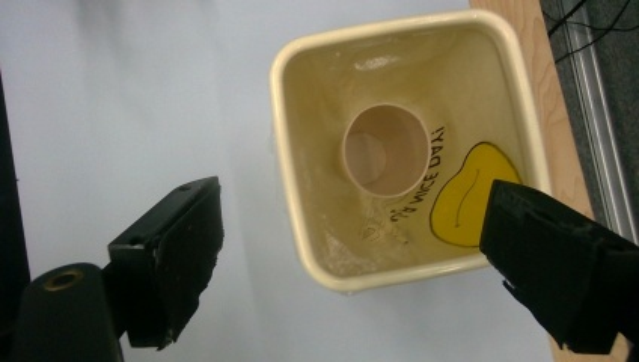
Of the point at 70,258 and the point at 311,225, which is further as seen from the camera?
the point at 70,258

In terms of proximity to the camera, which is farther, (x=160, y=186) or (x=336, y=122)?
(x=160, y=186)

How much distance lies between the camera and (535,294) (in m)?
0.075

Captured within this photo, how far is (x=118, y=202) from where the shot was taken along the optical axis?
329 millimetres

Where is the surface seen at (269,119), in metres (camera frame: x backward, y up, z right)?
(-0.343, 0.064, -0.052)

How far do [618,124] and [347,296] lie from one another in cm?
125.7

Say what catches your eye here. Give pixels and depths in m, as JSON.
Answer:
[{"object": "tub", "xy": [302, 227], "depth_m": 0.192}]

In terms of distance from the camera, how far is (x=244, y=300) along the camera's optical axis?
1.079ft

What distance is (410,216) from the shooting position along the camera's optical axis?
0.866 ft

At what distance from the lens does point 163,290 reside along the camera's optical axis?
0.214 feet

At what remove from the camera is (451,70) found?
0.262 metres

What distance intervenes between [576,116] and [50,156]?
1.365 metres

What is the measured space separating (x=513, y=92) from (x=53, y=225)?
1.370 feet

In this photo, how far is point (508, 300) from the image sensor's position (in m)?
0.341

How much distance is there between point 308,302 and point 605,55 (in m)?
1.341

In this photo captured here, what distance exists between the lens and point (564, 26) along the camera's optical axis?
1.089 meters

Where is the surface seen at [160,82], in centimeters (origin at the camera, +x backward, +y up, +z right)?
(-34.0, 10.3, -16.5)

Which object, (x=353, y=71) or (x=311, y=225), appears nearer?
(x=311, y=225)
